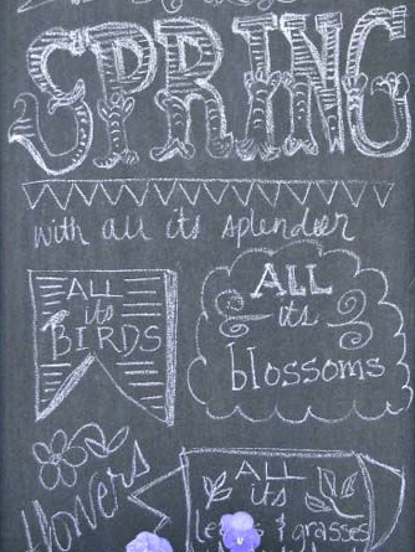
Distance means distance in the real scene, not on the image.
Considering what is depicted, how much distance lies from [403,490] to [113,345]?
513 millimetres

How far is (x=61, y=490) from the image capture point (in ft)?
7.48

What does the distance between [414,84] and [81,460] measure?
79 cm

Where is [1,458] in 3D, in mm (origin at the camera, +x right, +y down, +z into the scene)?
(-323, 287, 2271)

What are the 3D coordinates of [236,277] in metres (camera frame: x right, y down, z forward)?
(0.05, 0.00, 2.29)

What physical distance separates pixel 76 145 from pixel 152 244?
0.19 meters

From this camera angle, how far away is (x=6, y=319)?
2.27 meters

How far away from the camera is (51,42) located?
224 cm

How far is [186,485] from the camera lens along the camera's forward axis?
2.30m

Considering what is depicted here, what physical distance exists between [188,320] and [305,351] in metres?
0.19

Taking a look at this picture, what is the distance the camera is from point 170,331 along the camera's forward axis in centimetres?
229

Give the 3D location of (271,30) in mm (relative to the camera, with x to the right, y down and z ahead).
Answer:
(99, -380, 2253)

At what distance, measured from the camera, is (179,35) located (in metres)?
2.24

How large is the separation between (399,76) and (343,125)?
115 mm

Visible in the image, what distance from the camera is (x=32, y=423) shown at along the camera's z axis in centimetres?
227

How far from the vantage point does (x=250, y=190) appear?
2.27 meters

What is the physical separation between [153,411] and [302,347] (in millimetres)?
256

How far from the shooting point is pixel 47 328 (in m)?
2.27
